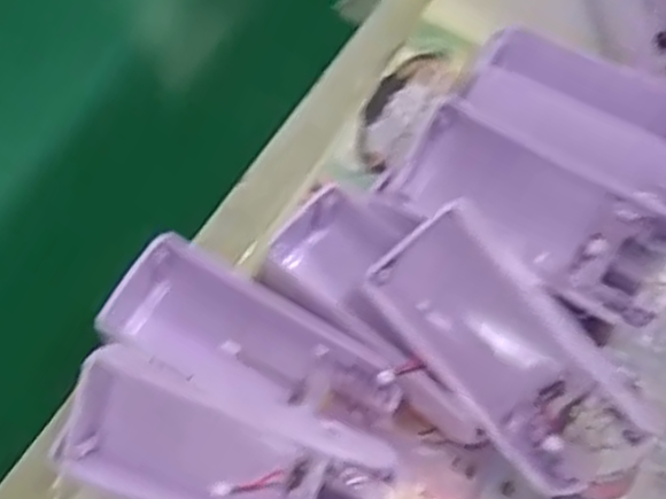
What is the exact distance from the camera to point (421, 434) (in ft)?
1.090

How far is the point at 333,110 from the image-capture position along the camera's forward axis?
418 millimetres

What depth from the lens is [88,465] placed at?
0.940 feet

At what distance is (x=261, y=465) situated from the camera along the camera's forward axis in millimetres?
316

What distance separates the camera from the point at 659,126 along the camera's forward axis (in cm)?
36.2

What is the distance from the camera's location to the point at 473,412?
312 millimetres

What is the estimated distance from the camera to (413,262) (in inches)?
12.29

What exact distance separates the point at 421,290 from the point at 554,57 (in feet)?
0.386

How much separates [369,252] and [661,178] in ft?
0.361

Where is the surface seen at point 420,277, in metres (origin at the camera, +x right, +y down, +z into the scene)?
(0.031, 0.011, 0.313)

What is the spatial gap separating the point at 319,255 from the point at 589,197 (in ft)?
0.346

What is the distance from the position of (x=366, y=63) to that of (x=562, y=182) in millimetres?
123

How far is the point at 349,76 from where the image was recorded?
16.47 inches

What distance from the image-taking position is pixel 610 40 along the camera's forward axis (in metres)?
0.428

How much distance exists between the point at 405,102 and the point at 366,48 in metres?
0.040

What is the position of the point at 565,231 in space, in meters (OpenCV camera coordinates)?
(0.089, -0.006, 0.344)

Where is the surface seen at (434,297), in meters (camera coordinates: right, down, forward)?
(0.036, 0.018, 0.314)
